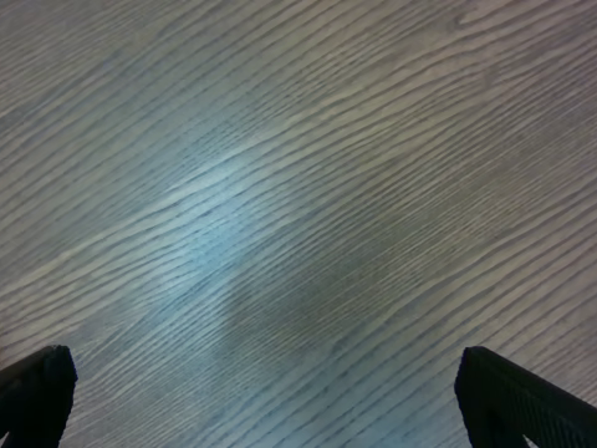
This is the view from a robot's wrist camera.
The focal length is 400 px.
the surface at (285,35) distance from viewpoint:
0.33m
the surface at (383,101) depth:
0.33m
spatial distance the surface at (45,132) to the surface at (256,265):
0.20m
distance camera to the surface at (592,283):
0.34m
